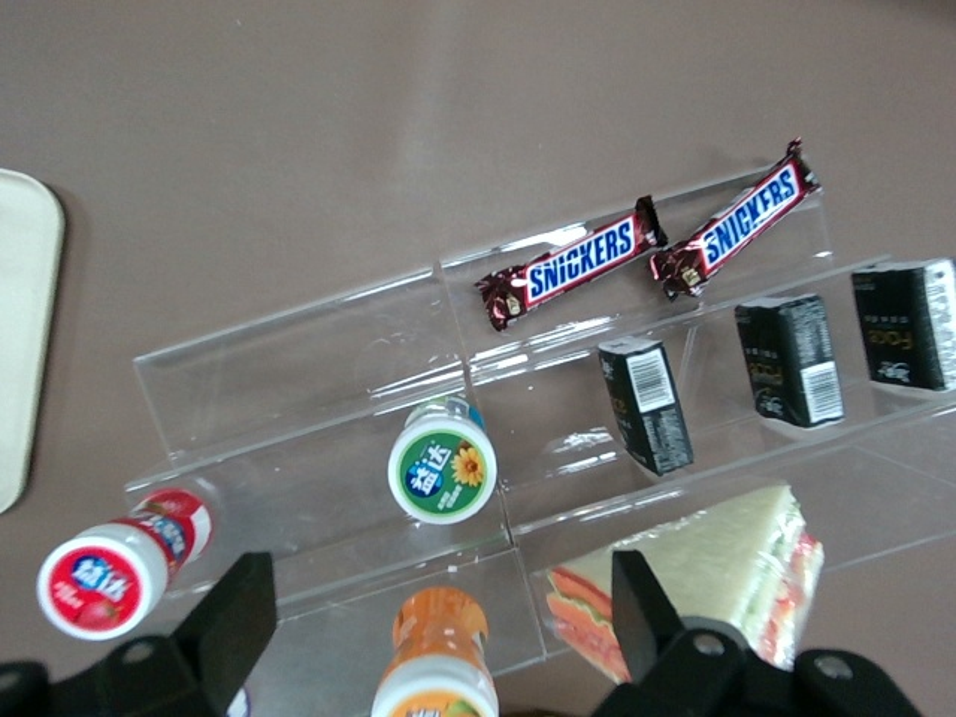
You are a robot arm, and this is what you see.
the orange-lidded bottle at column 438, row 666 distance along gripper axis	79 millimetres
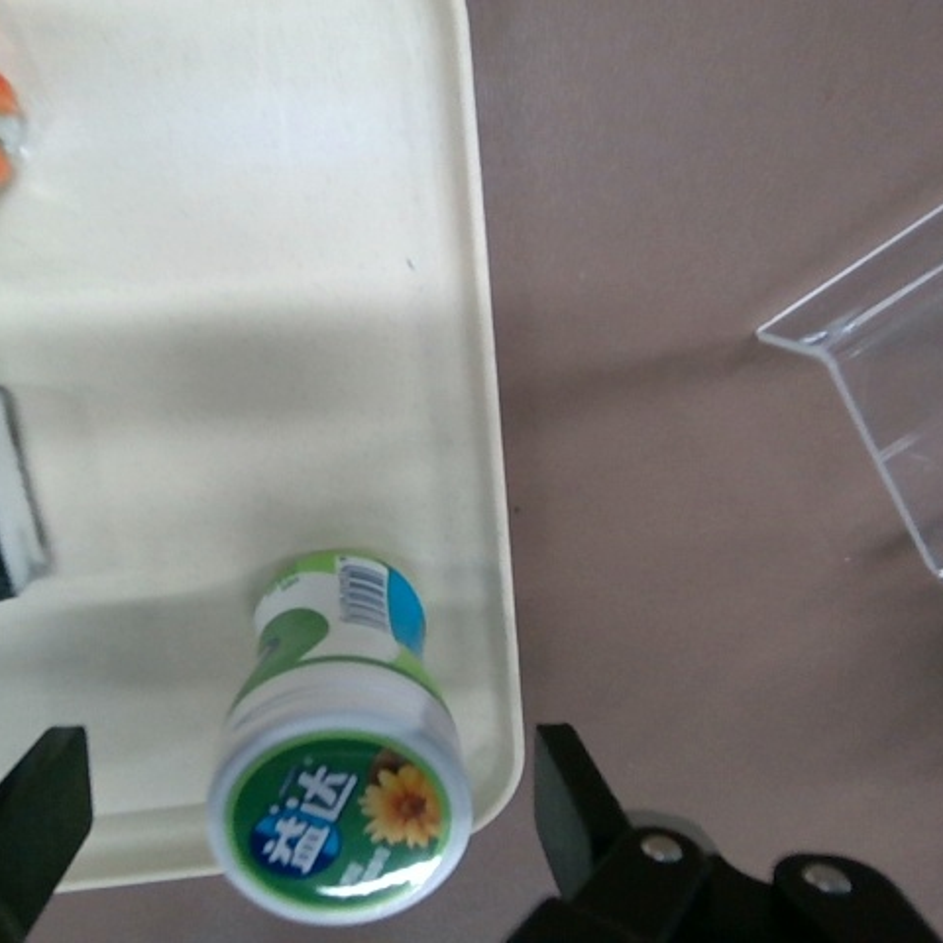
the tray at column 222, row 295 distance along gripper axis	59 millimetres
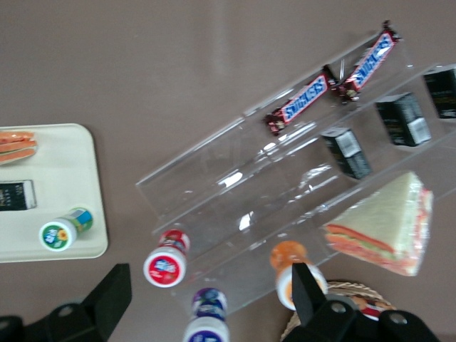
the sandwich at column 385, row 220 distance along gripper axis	168 millimetres
